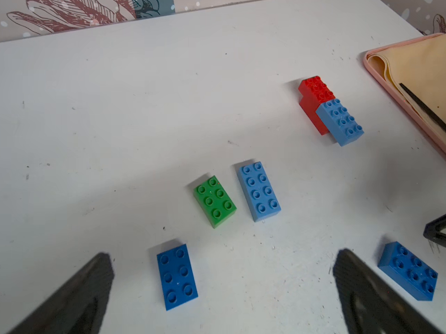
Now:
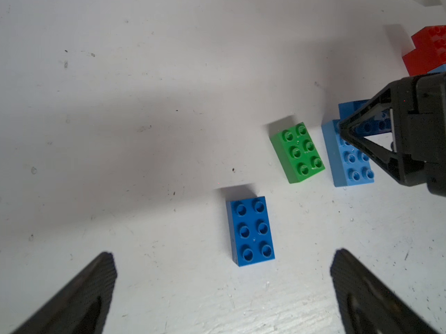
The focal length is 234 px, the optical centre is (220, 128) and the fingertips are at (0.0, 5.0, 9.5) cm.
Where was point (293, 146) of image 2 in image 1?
[206, 197]
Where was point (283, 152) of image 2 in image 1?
[201, 203]
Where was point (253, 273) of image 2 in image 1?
[187, 317]
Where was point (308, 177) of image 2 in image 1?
[224, 218]
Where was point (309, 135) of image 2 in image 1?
[220, 184]
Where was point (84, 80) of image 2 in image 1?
[40, 185]
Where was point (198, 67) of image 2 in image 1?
[131, 153]
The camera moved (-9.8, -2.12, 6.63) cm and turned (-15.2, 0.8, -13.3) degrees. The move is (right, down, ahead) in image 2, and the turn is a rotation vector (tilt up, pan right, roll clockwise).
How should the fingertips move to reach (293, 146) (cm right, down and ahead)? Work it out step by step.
Same point in image 1: (206, 197)
Lens distortion: small
Without the rotation = (206, 197) rotated by (15.2, -0.8, 13.3) degrees = (195, 128)
Disparity in x = 195 - 293 = -98 px
Pixels from centre = 195 - 220 = -25 px
Depth = (focal length * move right - pixels from centre * move ahead) / disparity = (234 * (-9.8) - (-25) * 6.63) / (-98) = (-2293.2 - (-165.75)) / (-98) = -2127.45 / (-98) = 21.7 cm
Right of the camera = (x - centre x) * depth / focal length = (293 - 220) * 21.7 / 234 = 6.8 cm
Down from the camera = (y - centre y) * depth / focal length = (146 - 128) * 21.7 / 234 = 1.7 cm
From the fingertips = (right, down, depth) - fingertips = (6.8, 1.7, 21.7) - (0.0, 5.0, 9.5) = (6.8, -3.3, 12.2) cm
Between the fingers? no
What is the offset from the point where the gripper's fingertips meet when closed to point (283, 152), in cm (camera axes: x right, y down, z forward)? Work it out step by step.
Same point in image 1: (201, 203)
Lens distortion: small
Without the rotation = (201, 203) rotated by (15.2, -0.8, 13.3) degrees = (190, 133)
Disparity in x = 190 - 283 = -93 px
Pixels from centre = 190 - 220 = -30 px
Depth = (focal length * move right - pixels from centre * move ahead) / disparity = (234 * (-9.8) - (-30) * 6.63) / (-93) = (-2293.2 - (-198.9)) / (-93) = -2094.3 / (-93) = 22.5 cm
Right of the camera ≈ 6.1 cm
Down from the camera ≈ 2.1 cm
From the fingertips = (right, down, depth) - fingertips = (6.1, 2.1, 22.5) - (0.0, 5.0, 9.5) = (6.1, -2.9, 13.0) cm
Between the fingers? no
